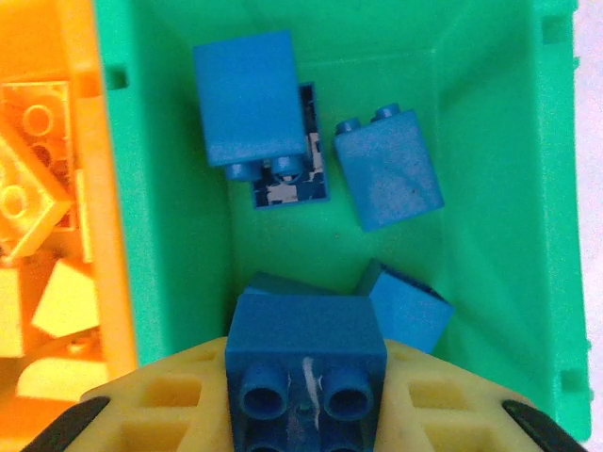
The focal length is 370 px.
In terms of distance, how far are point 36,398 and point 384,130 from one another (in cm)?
18.9

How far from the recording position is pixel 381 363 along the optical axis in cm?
7.1

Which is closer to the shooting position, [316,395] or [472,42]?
[316,395]

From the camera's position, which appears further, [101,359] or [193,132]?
[101,359]

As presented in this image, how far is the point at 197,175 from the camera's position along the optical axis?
135 mm

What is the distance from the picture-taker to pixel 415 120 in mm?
136

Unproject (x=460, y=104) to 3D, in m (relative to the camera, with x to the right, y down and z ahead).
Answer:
(0.061, -0.046, 0.140)

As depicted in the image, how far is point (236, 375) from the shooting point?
0.238 ft

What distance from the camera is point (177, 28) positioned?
0.121m

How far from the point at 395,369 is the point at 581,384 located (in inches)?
2.35

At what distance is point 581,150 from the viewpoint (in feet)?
0.534

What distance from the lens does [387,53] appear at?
0.162 m

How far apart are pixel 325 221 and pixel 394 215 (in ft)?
0.136

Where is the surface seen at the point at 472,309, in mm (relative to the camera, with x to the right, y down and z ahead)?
(67, 32, 142)

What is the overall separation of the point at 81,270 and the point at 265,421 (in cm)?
11.5

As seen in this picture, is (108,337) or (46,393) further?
(46,393)

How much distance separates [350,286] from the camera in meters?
0.174
